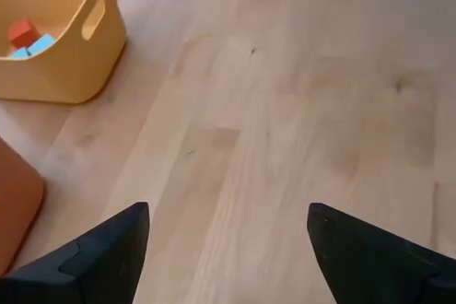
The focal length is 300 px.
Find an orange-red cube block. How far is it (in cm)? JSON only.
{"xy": [23, 33], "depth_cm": 36.0}
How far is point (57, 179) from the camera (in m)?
0.28
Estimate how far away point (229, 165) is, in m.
0.24
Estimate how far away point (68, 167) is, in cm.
28.6
